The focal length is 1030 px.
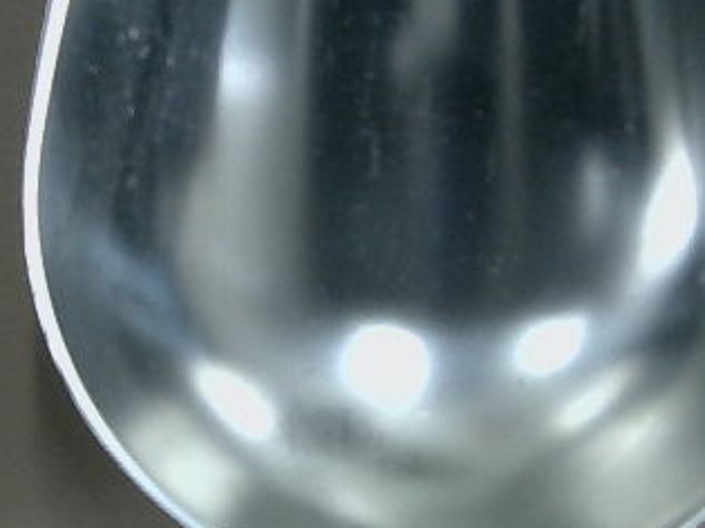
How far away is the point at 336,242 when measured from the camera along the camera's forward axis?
0.151 meters

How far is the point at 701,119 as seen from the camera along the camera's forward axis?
0.521ft

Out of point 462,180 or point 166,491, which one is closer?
point 166,491

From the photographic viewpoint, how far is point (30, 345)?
0.541 feet

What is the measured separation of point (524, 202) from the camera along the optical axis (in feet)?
0.511

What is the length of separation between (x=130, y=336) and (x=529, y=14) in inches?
2.98

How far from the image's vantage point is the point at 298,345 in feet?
0.487

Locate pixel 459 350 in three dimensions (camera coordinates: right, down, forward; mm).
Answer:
(15, 13, 152)

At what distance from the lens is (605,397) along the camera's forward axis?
151mm

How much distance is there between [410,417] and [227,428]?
0.026 metres

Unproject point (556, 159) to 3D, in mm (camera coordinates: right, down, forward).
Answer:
(30, -15, 157)

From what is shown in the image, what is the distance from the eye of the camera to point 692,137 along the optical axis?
0.158 m

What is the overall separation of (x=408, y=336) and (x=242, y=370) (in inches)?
0.97

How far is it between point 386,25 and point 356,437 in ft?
0.199

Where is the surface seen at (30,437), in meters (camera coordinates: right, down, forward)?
(-0.053, 0.029, 0.167)

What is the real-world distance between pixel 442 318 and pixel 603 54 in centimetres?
4.6

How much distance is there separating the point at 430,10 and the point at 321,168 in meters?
0.029

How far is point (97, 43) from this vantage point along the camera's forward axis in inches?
5.65

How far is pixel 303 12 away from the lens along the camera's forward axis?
0.503 feet
